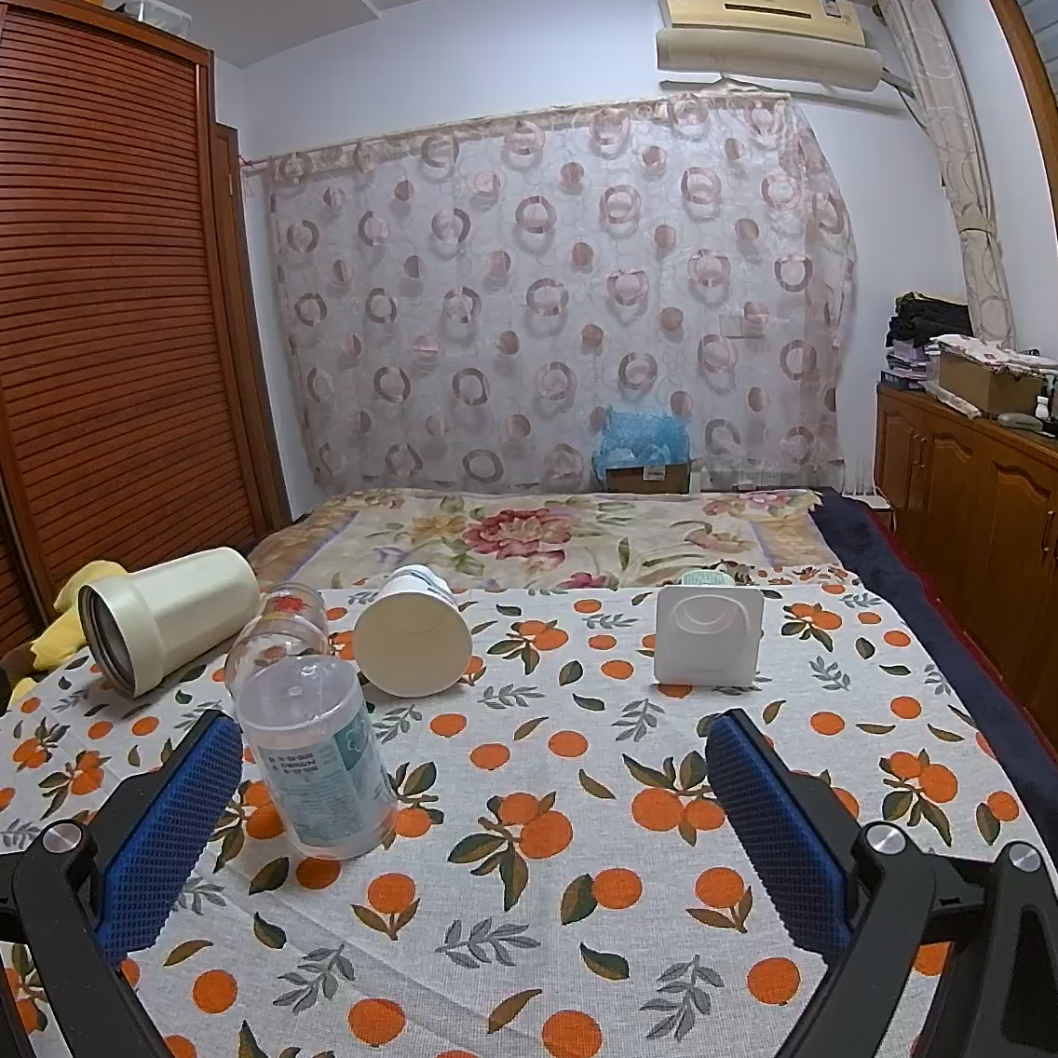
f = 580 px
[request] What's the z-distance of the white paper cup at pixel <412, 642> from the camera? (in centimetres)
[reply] About 33.7 centimetres from the camera.
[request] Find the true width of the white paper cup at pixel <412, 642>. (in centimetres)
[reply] Approximately 7.0 centimetres.
